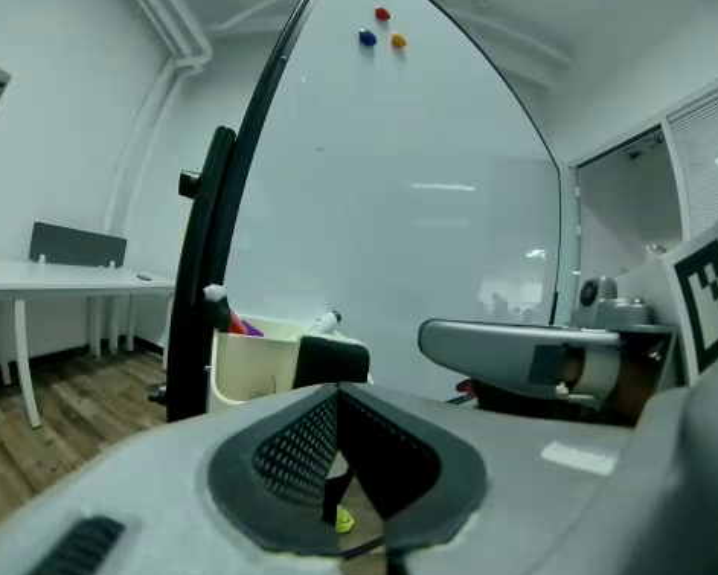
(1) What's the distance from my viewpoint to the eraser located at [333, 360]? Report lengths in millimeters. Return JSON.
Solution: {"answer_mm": 163}
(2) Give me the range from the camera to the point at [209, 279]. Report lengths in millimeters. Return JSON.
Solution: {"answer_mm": 177}
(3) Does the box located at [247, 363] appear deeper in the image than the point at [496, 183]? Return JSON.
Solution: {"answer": false}
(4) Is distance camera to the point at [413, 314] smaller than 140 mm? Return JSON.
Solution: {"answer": false}
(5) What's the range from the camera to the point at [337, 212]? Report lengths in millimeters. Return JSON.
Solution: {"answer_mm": 240}
